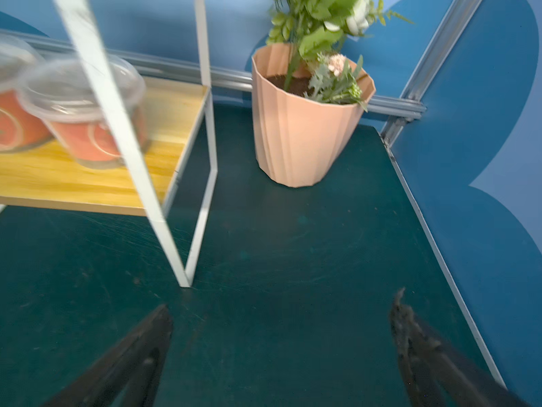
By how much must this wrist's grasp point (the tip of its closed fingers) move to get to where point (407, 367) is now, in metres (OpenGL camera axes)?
(0.048, -0.011, 0.011)

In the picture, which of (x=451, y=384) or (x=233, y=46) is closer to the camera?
(x=451, y=384)

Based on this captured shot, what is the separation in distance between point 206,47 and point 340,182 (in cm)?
34.3

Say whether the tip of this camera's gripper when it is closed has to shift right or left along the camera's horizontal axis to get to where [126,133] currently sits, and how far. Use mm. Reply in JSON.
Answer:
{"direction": "left", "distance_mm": 86}

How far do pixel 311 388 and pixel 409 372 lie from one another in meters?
0.24

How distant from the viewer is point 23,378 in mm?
245

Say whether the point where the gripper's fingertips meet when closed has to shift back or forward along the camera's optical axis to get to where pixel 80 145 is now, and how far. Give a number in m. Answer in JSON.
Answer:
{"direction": "forward", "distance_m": 0.095}

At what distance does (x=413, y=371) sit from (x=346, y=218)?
0.36 meters

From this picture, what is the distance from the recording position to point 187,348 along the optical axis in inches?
11.02

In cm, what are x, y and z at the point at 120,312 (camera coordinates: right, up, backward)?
(-18.5, -12.4, -29.1)

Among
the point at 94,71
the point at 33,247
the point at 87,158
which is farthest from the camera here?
the point at 33,247

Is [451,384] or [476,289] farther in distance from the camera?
[476,289]

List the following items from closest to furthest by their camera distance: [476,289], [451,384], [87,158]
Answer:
1. [451,384]
2. [87,158]
3. [476,289]

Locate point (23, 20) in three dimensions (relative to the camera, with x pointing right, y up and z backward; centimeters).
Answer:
(-51.6, 35.4, -47.2)

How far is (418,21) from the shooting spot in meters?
0.46

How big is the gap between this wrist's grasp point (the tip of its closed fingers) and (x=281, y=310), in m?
0.24

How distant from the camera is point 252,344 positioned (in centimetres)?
29.2

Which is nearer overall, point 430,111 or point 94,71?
point 94,71

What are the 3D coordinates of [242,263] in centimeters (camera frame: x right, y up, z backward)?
(-4.4, -8.3, -35.2)

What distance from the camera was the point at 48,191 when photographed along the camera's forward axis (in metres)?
0.20

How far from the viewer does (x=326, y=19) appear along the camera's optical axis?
28.8 cm

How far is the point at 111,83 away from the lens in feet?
0.36

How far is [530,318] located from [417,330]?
35.9 centimetres

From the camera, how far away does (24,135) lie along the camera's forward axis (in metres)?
0.21

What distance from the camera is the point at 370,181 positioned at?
50.6 cm

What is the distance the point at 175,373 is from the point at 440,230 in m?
0.50

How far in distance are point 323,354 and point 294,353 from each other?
0.126 feet
